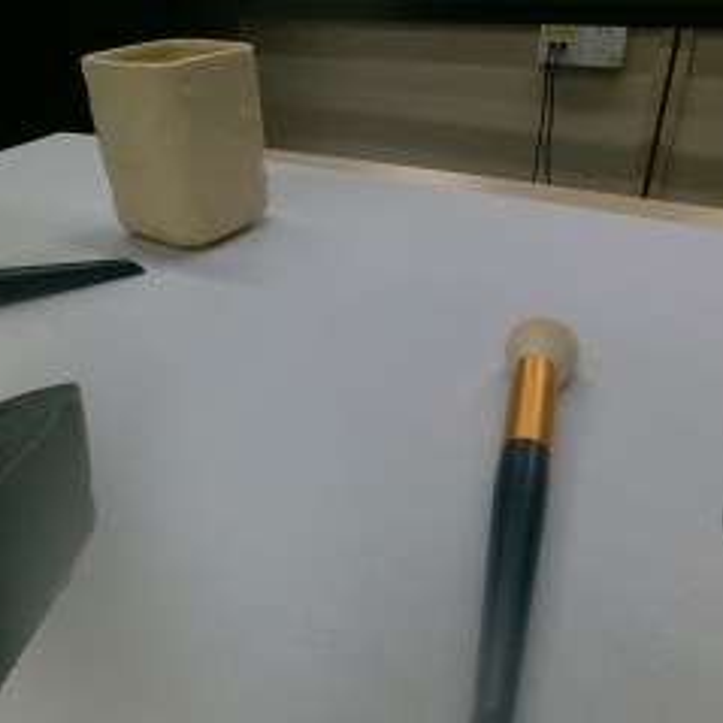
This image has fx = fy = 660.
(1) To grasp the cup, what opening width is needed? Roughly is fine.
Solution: My estimate is 96 mm.
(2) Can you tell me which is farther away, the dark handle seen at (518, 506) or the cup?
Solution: The farther one is the cup.
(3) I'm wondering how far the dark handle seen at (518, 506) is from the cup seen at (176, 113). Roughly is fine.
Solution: Around 281 mm, point to point.
